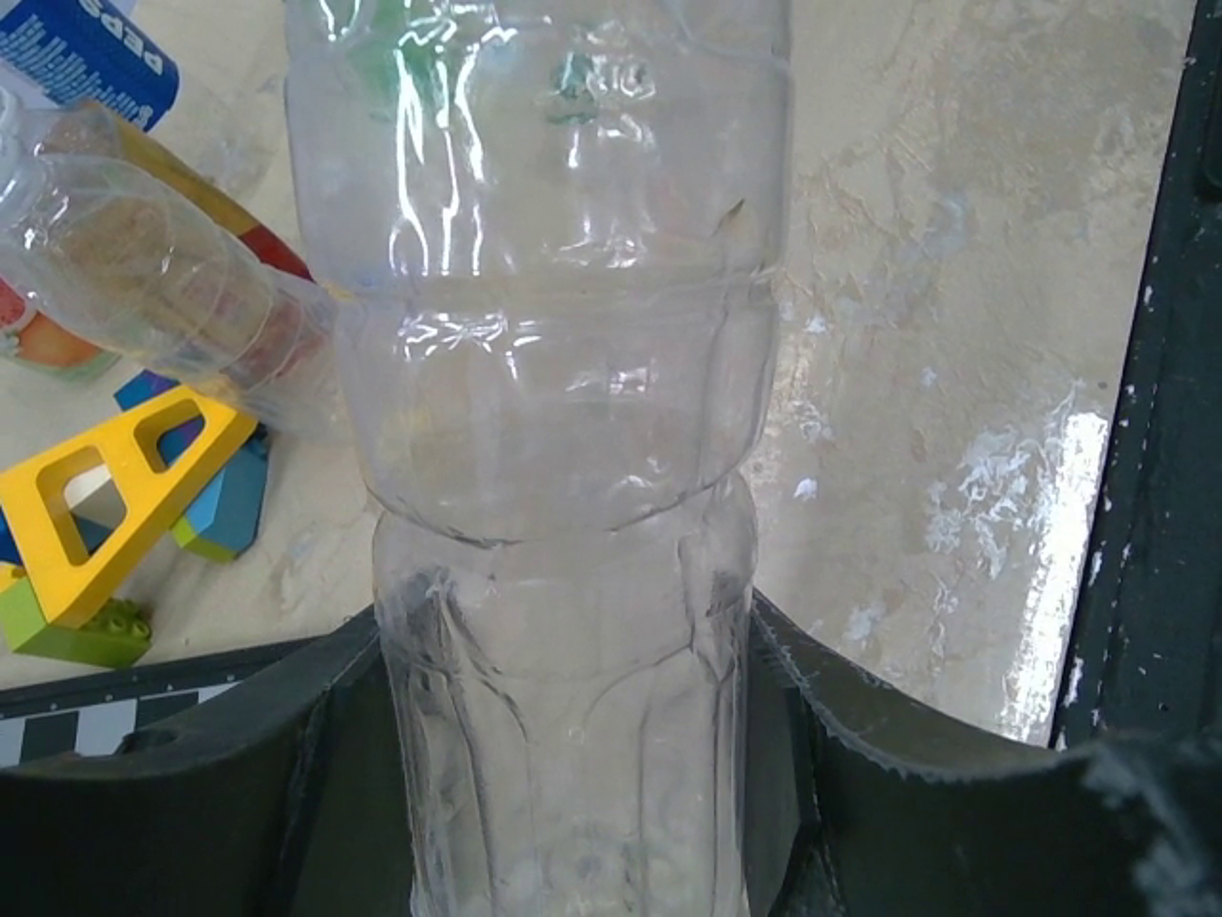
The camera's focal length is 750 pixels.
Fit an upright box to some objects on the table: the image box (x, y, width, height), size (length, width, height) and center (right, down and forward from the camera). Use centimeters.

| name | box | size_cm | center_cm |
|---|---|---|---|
| green toy block | [170, 516, 69, 48] | [1.6, 1.1, 3.7] | [-20.1, 4.3, 37.7] |
| blue toy block | [174, 449, 93, 107] | [5.3, 1.3, 3.7] | [-19.3, 2.1, 38.2] |

